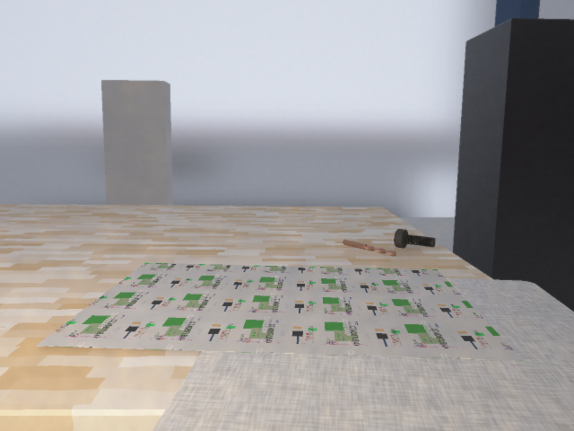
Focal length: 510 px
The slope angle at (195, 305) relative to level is 0°.
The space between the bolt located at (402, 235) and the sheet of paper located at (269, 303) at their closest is 3 inches.
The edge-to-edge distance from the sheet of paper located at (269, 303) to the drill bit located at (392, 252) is 2 inches.
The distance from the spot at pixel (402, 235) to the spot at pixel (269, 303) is 10 inches.
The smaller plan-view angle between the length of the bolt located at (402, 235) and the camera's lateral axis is 34°.
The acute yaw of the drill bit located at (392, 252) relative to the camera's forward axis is 40°.
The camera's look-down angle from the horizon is 9°.
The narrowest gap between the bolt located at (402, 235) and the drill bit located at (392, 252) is 1 inch.
